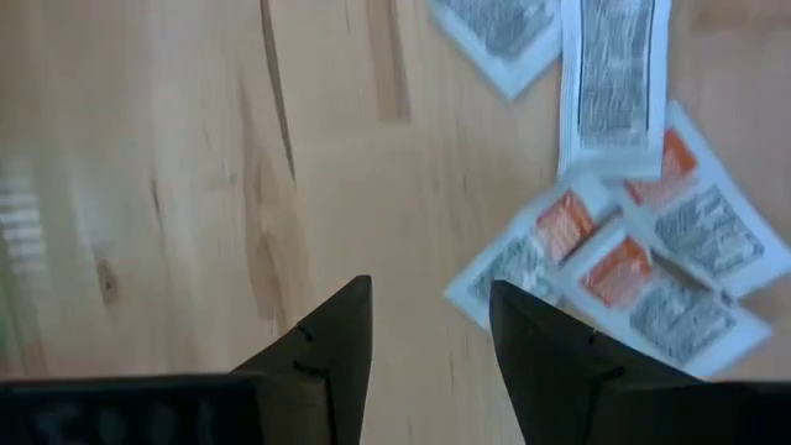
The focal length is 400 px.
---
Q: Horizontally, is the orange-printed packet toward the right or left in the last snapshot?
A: right
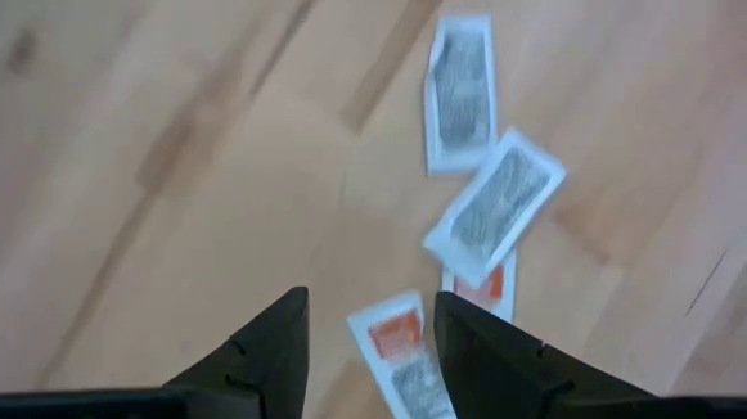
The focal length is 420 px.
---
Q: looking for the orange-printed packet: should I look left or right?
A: right
